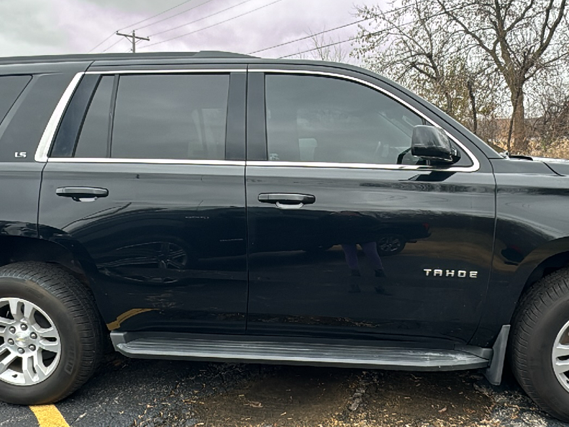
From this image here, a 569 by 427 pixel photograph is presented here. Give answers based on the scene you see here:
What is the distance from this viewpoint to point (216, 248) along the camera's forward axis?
96.3 inches

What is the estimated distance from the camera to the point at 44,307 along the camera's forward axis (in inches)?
101

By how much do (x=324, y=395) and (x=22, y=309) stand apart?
6.09 ft

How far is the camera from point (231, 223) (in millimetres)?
2427

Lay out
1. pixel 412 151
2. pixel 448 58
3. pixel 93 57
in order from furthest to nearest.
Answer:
pixel 448 58, pixel 93 57, pixel 412 151

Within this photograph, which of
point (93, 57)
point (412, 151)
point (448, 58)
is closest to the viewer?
point (412, 151)

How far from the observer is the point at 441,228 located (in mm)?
2303

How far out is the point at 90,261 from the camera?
2.54m

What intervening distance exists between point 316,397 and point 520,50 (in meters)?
15.6

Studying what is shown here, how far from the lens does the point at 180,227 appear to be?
2454 mm

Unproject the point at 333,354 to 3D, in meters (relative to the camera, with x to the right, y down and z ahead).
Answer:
(0.28, 0.78, 2.41)

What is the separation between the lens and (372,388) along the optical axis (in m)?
2.73

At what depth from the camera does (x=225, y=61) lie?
2.72 m

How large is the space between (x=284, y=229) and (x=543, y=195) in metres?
1.35

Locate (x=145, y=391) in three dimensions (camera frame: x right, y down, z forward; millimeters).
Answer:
(-877, 1127, 2780)

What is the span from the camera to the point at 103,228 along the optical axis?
8.19ft

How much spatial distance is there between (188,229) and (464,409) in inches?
74.0

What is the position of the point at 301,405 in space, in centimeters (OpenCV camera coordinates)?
(10, 113, 256)

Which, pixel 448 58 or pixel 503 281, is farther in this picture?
pixel 448 58

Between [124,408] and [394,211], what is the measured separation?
75.8 inches

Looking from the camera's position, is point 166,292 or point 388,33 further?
point 388,33

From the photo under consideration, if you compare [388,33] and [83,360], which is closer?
[83,360]

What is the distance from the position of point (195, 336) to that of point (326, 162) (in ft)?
4.18
